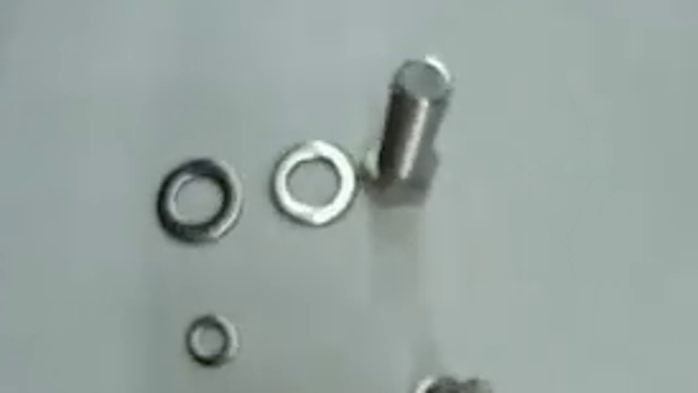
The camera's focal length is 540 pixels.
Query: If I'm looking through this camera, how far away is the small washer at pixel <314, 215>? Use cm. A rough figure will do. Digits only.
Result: 21
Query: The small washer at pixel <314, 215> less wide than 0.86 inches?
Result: no
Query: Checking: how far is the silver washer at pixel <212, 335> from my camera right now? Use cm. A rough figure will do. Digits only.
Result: 19
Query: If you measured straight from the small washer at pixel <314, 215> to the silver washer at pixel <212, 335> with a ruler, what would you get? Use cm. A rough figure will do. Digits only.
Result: 6
